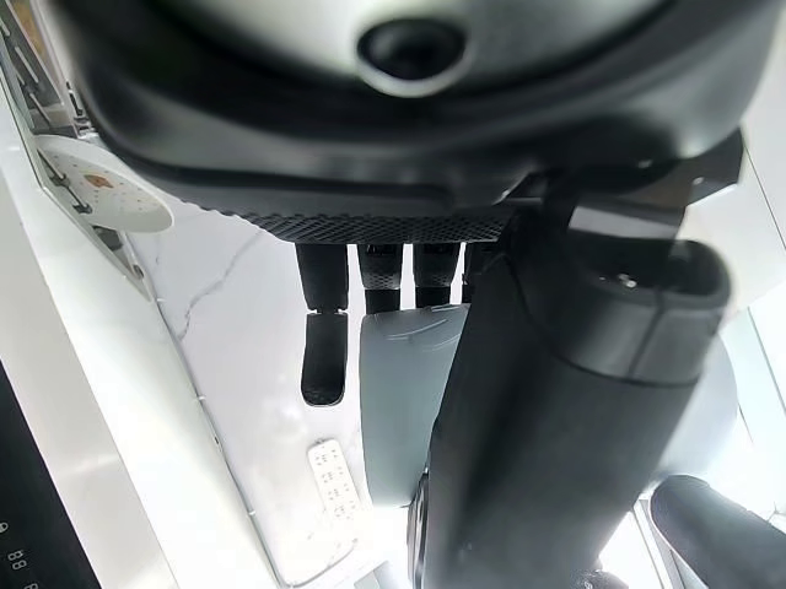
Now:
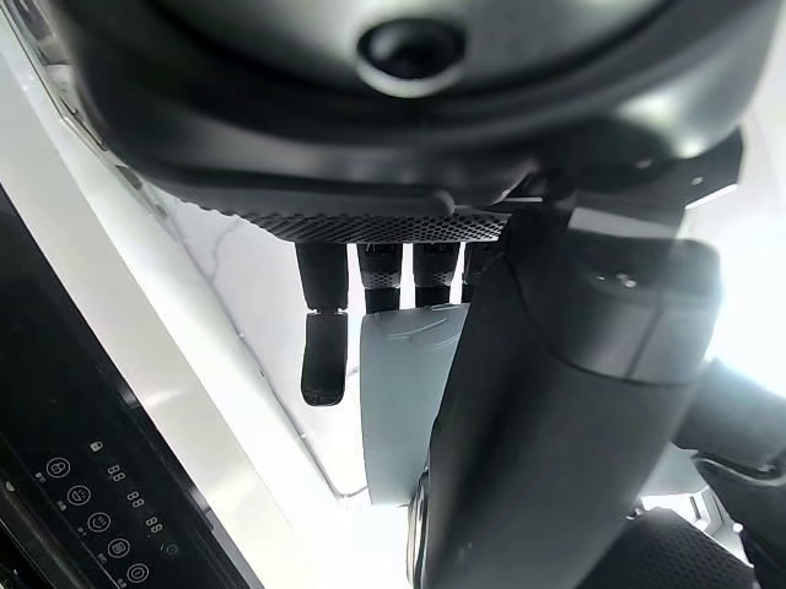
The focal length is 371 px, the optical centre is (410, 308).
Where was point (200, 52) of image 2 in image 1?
on the gripper
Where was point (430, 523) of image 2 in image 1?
on the gripper
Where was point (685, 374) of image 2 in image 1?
on the gripper
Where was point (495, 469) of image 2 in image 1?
on the gripper
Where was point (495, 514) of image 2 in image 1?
on the gripper
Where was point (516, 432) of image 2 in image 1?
on the gripper
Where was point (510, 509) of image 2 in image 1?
on the gripper
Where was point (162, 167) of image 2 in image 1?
on the gripper
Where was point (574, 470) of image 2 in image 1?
on the gripper
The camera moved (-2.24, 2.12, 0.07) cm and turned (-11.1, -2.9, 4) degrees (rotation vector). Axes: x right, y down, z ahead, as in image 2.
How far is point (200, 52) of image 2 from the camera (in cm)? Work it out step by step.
In image 1: it moves with the camera, so can't triangulate
Depth ≈ 4.3 cm
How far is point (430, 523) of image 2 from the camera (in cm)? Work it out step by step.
In image 1: it moves with the camera, so can't triangulate
Depth ≈ 8.2 cm
